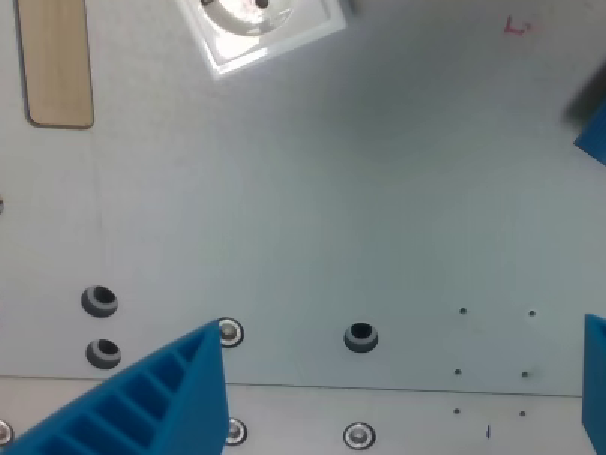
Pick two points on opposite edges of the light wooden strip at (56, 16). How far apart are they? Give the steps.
Real size ≈ 3.8 cm
Endpoints: (18, 19), (85, 14)
Apparent size = √((85 - 18)² + (19 - 14)²) = 67 px
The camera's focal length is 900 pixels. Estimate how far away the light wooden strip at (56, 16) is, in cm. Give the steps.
Distance from the camera = focal length · real size / apparent size = 900 · 3.8 / 67 = 51.0 cm
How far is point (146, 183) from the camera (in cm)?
56.0
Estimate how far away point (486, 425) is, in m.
0.648
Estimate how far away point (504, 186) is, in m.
0.567
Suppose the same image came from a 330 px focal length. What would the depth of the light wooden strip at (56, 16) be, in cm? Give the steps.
Distance from the camera = focal length · real size / apparent size = 330 · 3.8 / 67 = 18.7 cm
